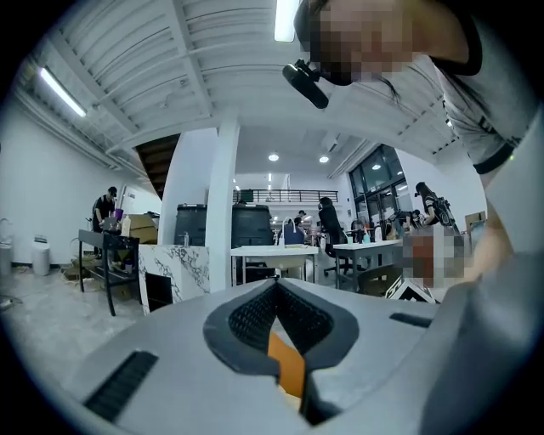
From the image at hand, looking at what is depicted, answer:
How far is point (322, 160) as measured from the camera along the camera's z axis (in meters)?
6.206

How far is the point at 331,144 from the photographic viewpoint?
4.946 m

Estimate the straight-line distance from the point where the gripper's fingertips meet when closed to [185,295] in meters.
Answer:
0.997

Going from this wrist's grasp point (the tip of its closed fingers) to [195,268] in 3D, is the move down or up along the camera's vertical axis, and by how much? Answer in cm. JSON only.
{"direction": "down", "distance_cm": 37.0}

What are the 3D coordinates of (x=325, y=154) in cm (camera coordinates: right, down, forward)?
(273.8, -308.0, 580.8)

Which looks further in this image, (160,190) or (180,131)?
(160,190)

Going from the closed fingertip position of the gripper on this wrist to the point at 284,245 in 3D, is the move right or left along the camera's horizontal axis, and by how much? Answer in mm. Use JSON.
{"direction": "right", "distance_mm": 125}

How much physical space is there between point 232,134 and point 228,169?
54.1 cm

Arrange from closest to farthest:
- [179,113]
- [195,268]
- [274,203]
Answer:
1. [195,268]
2. [179,113]
3. [274,203]

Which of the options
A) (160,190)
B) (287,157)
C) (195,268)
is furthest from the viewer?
(287,157)

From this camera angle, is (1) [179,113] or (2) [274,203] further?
(2) [274,203]

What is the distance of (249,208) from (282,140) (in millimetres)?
4687

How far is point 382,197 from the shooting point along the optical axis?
4.554 m

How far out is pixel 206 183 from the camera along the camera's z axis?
9.073 feet

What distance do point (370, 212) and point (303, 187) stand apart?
3.757 meters

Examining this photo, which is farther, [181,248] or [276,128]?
[276,128]

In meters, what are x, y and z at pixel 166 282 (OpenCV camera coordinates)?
(-0.741, 0.476, 0.685)

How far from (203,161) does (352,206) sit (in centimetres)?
690.2

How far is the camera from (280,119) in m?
1.696

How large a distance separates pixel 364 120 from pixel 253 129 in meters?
3.931

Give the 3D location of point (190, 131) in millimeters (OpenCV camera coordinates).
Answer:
(-1484, -1545, 1868)

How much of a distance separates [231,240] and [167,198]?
3.610 ft

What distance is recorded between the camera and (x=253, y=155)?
5963 millimetres

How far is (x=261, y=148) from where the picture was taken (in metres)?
5.465

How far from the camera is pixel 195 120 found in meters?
1.546

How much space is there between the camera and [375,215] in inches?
193.94

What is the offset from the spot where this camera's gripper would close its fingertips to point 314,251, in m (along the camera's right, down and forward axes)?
(0.330, 0.235, 0.839)
